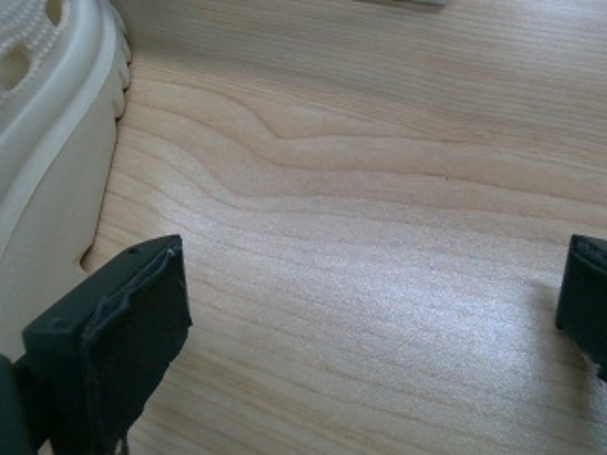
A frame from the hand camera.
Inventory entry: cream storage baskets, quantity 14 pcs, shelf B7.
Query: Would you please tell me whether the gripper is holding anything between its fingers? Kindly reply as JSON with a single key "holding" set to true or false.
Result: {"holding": false}
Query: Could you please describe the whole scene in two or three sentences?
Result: The camera looks down at a pale surface with a wavy wood grain and a soft sheen of reflected light. Two dark gripper fingers reach in from the left and right edges. A cream-coloured object with a scalloped edge and some holes is partly visible on the left, and a bit of something else shows at the top edge.
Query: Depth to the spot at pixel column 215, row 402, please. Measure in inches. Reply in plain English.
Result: The spot at pixel column 215, row 402 has a depth from the camera of 4.2 inches.
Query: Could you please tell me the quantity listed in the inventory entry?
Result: 14 pcs
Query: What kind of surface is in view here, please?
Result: It is a light surface with a wood-grain pattern.
